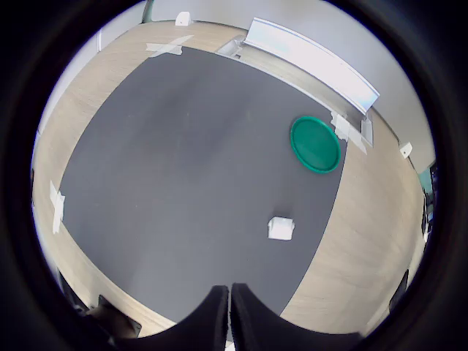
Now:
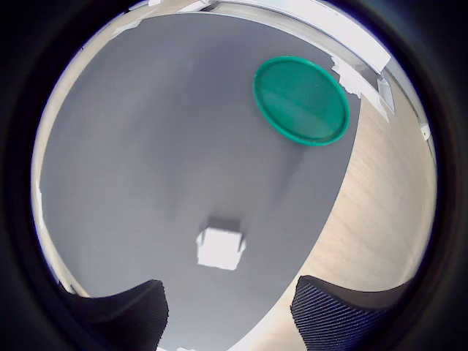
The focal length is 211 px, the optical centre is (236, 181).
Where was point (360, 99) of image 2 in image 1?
[347, 142]
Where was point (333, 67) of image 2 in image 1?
[331, 121]
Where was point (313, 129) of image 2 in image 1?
[321, 164]
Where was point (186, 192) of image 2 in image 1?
[260, 198]
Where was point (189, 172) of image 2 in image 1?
[260, 187]
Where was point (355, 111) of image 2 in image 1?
[344, 151]
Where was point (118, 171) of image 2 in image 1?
[208, 183]
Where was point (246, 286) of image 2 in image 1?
[293, 254]
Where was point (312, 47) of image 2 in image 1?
[320, 106]
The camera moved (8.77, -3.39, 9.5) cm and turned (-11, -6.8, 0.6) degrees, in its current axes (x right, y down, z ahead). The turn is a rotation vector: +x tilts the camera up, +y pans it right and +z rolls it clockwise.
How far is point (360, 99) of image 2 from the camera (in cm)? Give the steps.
In image 1: (347, 142)
Lens distortion: too large to triangulate
Depth ~ 15.0 cm
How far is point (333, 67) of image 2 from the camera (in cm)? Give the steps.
In image 1: (331, 121)
Lens distortion: too large to triangulate
Depth ~ 15.1 cm
